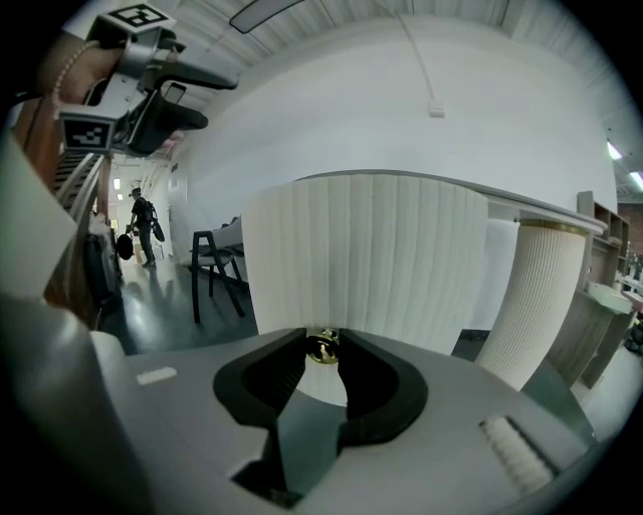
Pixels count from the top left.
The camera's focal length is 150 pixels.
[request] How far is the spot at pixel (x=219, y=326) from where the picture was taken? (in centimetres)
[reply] It's roughly 85.4 cm from the lens.
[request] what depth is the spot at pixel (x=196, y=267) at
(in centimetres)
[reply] The camera is 78.8 cm from the spot at pixel (x=196, y=267).
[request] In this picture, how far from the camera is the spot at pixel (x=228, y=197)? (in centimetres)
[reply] 126.5 cm from the camera.
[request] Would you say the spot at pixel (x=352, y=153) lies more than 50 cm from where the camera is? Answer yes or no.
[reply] yes
